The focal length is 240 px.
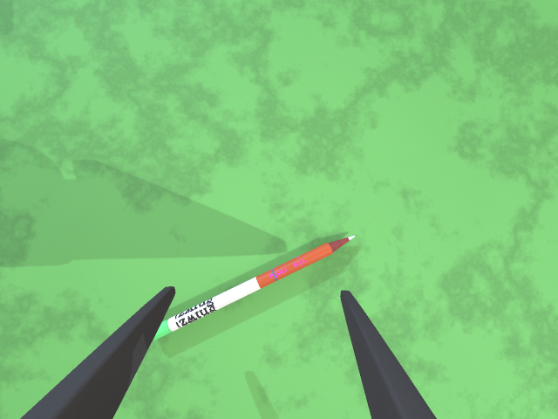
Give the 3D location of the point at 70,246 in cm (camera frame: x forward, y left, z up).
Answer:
(13.5, 11.7, -2.1)

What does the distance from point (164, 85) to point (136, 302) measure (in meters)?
0.13

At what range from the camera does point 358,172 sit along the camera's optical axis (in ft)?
0.48

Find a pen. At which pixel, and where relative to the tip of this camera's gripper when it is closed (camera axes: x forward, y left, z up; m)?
[248, 287], offset (0.021, 0.007, -0.005)

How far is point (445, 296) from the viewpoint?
14.6cm

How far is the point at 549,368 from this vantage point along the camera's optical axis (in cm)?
14.7

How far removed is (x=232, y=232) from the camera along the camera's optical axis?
14.1 centimetres

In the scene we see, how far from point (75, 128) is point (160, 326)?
12.2 cm

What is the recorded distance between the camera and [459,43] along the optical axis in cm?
15.6

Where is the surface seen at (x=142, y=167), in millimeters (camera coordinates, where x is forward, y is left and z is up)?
(140, 79, 24)

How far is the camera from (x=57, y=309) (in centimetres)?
13.3

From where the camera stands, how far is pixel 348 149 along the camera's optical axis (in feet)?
0.48

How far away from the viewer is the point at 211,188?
142mm

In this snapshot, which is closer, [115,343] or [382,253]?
[115,343]

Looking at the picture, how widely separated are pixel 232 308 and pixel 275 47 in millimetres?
158

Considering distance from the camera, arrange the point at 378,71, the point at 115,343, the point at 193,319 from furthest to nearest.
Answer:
the point at 378,71
the point at 193,319
the point at 115,343

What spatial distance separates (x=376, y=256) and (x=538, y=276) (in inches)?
4.07

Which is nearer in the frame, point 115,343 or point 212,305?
point 115,343
